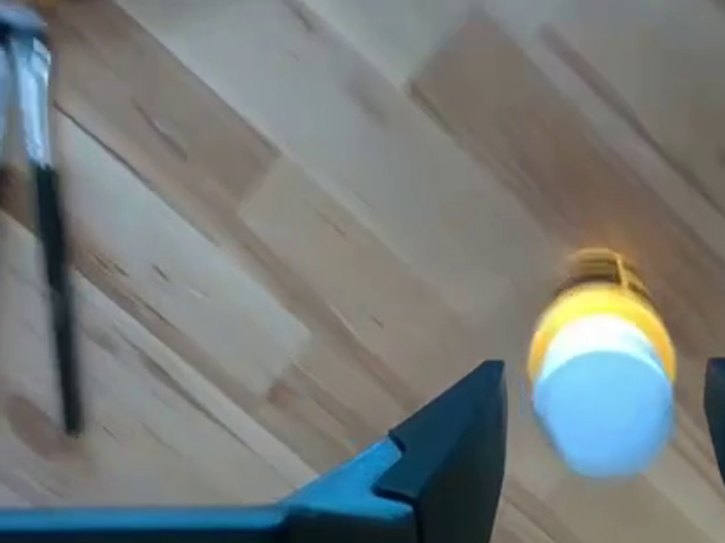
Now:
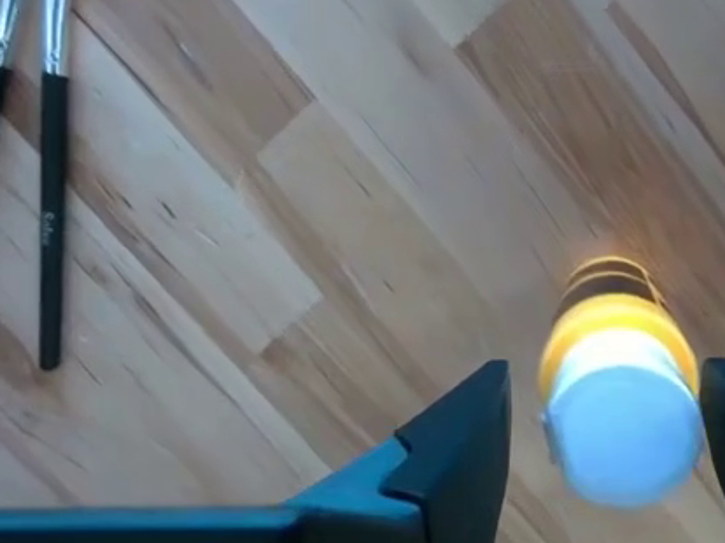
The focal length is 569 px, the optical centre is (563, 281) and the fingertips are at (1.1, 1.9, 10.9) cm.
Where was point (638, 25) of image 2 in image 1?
[571, 46]
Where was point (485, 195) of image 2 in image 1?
[451, 222]
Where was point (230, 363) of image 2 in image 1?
[239, 410]
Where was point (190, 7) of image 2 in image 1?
[158, 87]
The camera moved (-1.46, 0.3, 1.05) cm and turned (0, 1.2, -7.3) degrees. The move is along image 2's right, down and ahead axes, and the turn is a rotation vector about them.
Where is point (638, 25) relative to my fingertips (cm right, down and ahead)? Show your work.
In image 1: (571, 46)
Lens distortion: small
With the camera's turn undone = (571, 46) rotated by (0, -1.2, 7.3) degrees = (589, 48)
Disparity in x = 589 - 638 = -49 px
Pixels from centre = 589 - 563 = 26 px
Depth = (focal length · move right - pixels from centre · move ahead) / disparity = (569 · (-1.46) - 26 · 1.05) / (-49) = (-830.74 - 27.3) / (-49) = -858.04 / (-49) = 17.5 cm
Right of the camera = (x - centre x) · depth / focal length = (638 - 563) · 17.5 / 569 = 2.3 cm
Down from the camera = (y - centre y) · depth / focal length = (25 - 281) · 17.5 / 569 = -7.9 cm
Offset = (right, down, depth) - fingertips = (2.3, -7.9, 17.5) - (1.1, 1.9, 10.9) = (1.2, -9.8, 6.6) cm
Between the fingers? no
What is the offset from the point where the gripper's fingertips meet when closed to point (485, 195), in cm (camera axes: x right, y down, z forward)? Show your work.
In image 1: (451, 222)
Lens distortion: small
With the camera's turn undone = (451, 222) rotated by (0, -1.2, 7.3) degrees = (447, 207)
Disparity in x = 447 - 485 = -38 px
Pixels from centre = 447 - 563 = -116 px
Depth = (focal length · move right - pixels from centre · move ahead) / disparity = (569 · (-1.46) - (-116) · 1.05) / (-38) = (-830.74 - (-121.8)) / (-38) = -708.94 / (-38) = 18.7 cm
Right of the camera = (x - centre x) · depth / focal length = (485 - 563) · 18.7 / 569 = -2.6 cm
Down from the camera = (y - centre y) · depth / focal length = (195 - 281) · 18.7 / 569 = -2.8 cm
Offset = (right, down, depth) - fingertips = (-2.6, -2.8, 18.7) - (1.1, 1.9, 10.9) = (-3.7, -4.7, 7.8) cm
Between the fingers? no
